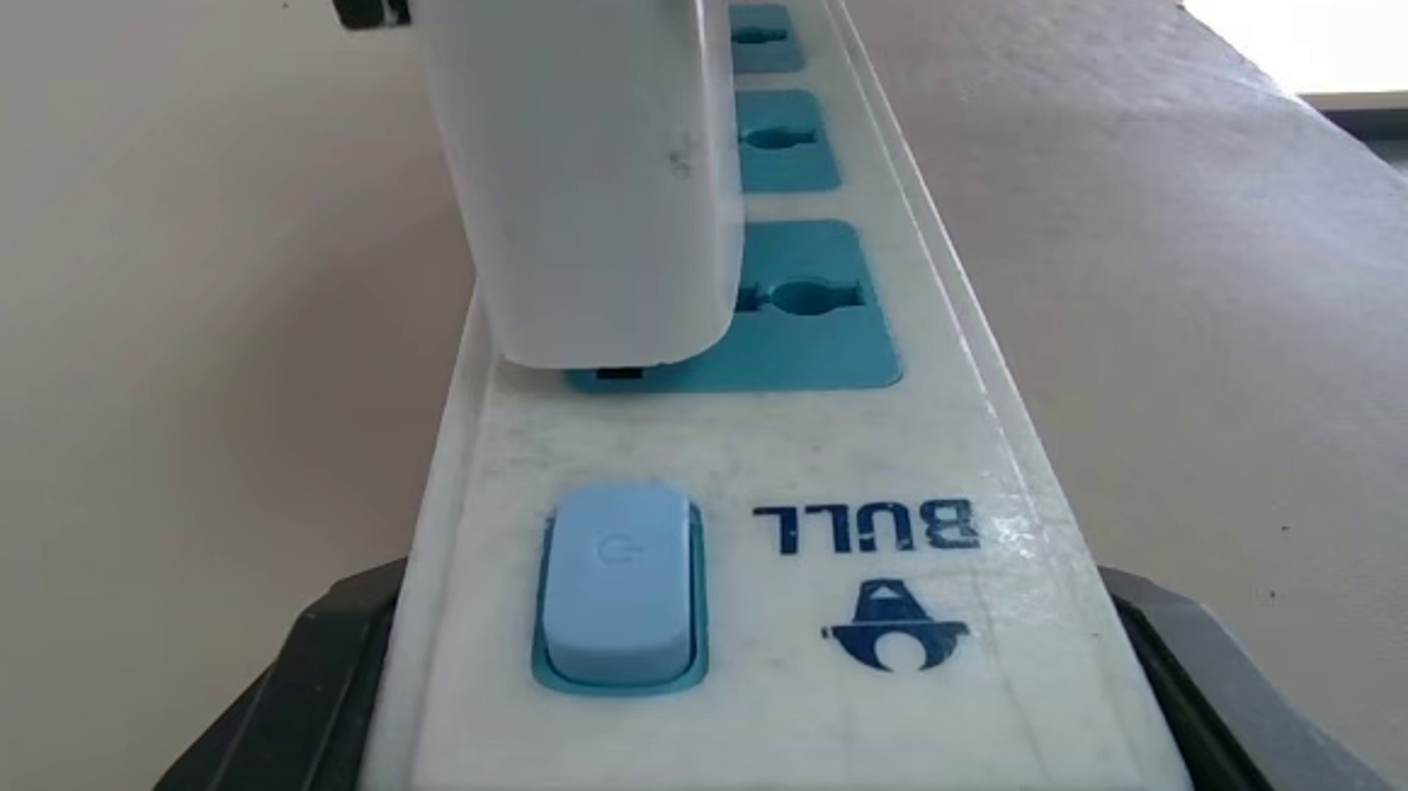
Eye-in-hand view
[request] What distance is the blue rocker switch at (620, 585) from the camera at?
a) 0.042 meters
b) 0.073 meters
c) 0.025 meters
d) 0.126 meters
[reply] b
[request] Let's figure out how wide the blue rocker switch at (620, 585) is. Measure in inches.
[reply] 0.5 inches
